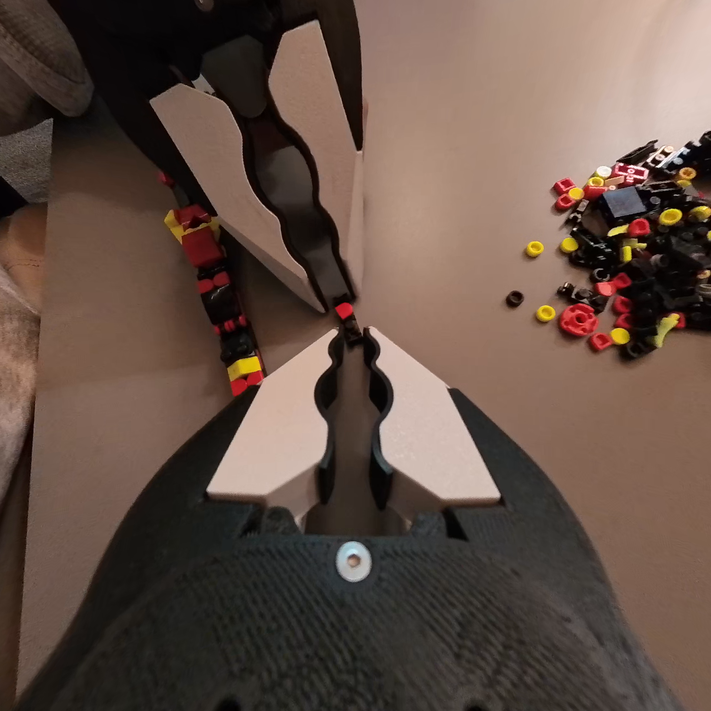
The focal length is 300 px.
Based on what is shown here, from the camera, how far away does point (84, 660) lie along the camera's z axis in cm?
4.3

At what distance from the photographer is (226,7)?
0.317 feet

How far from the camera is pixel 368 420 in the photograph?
145 millimetres

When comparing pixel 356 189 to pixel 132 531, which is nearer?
pixel 132 531

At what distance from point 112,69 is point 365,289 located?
124mm

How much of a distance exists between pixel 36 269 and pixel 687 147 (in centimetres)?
41.7

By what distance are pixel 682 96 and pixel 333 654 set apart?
0.311 meters

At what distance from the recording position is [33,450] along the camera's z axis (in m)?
0.155

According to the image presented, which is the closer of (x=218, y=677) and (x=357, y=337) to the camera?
(x=218, y=677)

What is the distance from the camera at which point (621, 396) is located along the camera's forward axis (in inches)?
5.41

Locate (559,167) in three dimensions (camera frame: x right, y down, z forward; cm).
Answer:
(11.9, -10.9, 17.3)

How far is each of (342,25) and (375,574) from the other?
0.161 m

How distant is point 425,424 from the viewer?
8.1 centimetres

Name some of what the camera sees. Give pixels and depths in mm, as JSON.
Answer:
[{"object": "grey cushion", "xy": [34, 50], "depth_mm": 172}]

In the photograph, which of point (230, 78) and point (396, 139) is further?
point (396, 139)

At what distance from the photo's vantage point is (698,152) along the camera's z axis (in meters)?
0.159

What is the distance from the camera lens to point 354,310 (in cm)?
16.1

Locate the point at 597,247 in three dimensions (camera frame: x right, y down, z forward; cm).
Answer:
(12.0, -5.4, 14.8)
